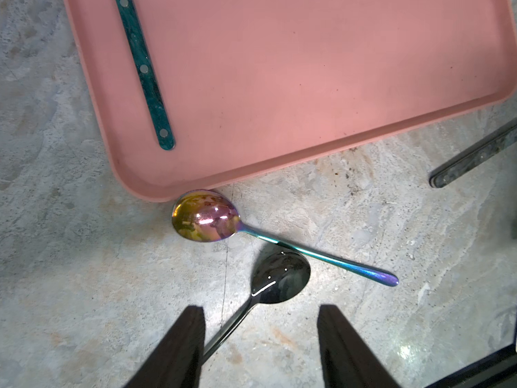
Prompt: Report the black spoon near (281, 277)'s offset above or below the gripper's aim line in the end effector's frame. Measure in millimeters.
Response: down: 55

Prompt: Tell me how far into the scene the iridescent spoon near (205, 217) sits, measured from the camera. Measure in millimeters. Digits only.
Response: 170

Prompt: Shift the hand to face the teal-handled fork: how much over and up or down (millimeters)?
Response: left: 90 / up: 82

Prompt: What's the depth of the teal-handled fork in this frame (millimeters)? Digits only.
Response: 177

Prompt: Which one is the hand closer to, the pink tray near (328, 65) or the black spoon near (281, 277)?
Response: black spoon

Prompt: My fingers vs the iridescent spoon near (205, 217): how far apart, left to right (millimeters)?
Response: left: 41

